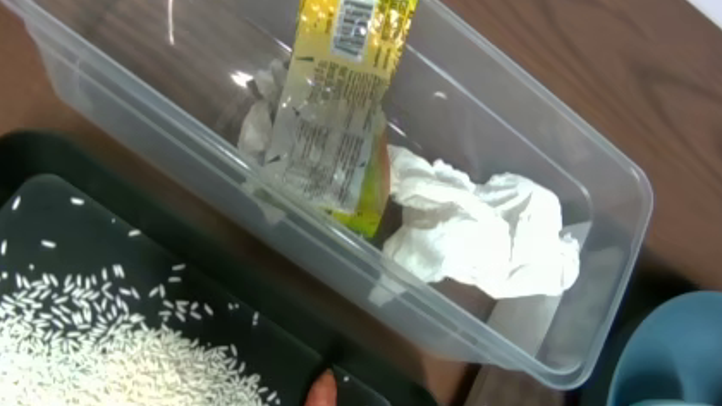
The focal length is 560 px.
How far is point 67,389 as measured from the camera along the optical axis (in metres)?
0.26

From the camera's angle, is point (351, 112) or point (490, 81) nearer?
point (351, 112)

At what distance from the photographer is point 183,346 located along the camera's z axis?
0.28 m

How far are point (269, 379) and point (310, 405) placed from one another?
2.7 centimetres

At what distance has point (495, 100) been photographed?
31.6 centimetres

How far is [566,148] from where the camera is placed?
1.053 feet

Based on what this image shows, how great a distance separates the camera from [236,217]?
30.9cm

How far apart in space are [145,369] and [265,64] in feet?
0.64

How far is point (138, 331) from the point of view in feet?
0.91

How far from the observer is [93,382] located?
262mm

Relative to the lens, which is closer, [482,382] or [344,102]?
[344,102]

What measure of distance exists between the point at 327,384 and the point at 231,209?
0.11 m

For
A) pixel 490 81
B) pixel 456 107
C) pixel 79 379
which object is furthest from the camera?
pixel 456 107

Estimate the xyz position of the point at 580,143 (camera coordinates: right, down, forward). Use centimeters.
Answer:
(11.6, -3.1, 31.4)

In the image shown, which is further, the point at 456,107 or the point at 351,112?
the point at 456,107

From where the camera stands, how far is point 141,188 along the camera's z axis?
296 mm

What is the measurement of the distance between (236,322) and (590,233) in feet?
0.68

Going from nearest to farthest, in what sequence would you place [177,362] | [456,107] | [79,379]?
[79,379] → [177,362] → [456,107]

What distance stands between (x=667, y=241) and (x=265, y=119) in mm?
331

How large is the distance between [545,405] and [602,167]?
158mm

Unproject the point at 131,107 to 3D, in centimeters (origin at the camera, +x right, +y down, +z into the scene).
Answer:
(-9.9, -4.1, 23.5)

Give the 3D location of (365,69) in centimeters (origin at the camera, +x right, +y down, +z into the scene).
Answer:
(0.1, -6.5, 28.0)

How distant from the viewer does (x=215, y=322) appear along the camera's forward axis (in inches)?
11.61
